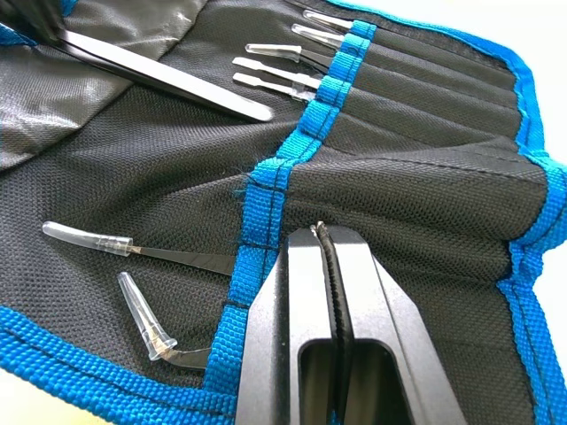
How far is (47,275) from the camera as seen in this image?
94 millimetres

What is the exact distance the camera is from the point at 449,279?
104mm

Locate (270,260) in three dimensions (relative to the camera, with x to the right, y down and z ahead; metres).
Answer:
(-0.004, 0.015, 0.101)

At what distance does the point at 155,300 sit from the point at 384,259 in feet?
0.221

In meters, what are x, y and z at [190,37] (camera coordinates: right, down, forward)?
(-0.043, -0.079, 0.158)

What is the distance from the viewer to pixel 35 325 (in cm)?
8.4

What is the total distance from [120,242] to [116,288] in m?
0.014

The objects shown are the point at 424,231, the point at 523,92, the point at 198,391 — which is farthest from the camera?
the point at 523,92

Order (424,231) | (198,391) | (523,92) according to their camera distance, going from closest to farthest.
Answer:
(198,391)
(424,231)
(523,92)

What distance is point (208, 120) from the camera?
13.1 cm

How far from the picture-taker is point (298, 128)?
0.131 meters

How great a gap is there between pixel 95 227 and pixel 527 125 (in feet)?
0.562

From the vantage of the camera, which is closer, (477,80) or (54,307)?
(54,307)

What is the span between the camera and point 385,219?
104 mm

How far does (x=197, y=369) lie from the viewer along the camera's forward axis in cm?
8.7

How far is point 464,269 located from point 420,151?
4.1 centimetres

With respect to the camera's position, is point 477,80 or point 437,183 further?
point 477,80

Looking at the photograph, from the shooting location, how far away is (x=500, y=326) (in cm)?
9.7

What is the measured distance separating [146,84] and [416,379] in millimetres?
133

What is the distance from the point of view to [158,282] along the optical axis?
99 mm

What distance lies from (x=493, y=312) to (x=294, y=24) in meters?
0.147

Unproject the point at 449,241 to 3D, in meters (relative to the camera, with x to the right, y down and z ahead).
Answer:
(0.049, 0.009, 0.103)

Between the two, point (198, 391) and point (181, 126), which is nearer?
point (198, 391)
